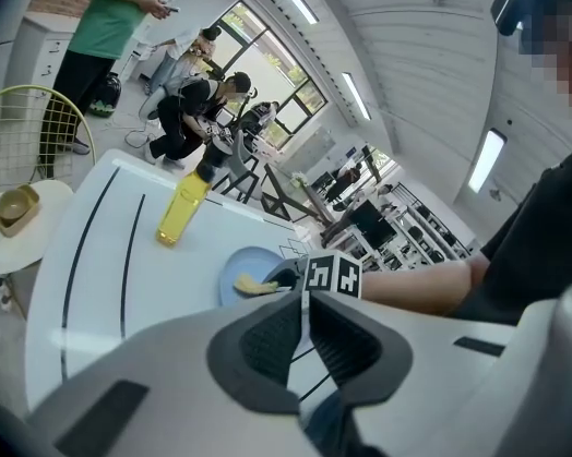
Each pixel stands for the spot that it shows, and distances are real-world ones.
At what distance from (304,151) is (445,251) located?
13.772 ft

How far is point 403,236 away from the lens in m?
2.911

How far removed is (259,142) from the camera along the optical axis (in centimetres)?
397.4

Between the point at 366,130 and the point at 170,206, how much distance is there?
5.287m

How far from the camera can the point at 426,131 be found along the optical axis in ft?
6.293

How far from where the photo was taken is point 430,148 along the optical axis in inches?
88.07

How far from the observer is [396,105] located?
6.948ft

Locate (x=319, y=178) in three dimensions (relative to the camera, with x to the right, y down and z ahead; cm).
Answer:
(108.5, -165.4, 516.9)

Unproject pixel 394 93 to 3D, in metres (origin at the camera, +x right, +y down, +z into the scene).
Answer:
(1.811, -2.290, 1.895)

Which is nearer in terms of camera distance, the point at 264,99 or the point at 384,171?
the point at 264,99

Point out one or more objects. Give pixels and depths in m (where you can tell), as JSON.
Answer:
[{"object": "bowl", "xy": [13, 213]}, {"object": "pale blue plate", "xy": [239, 269], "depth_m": 0.364}, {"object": "yellow oil bottle", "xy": [180, 206], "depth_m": 0.237}]

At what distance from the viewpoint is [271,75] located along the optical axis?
3.069 meters

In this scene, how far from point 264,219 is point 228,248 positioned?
0.239 meters

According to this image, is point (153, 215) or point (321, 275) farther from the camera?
point (153, 215)

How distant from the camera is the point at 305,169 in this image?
477.0 centimetres

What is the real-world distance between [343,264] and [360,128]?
5388 millimetres

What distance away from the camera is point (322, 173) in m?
5.047

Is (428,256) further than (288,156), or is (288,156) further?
(288,156)
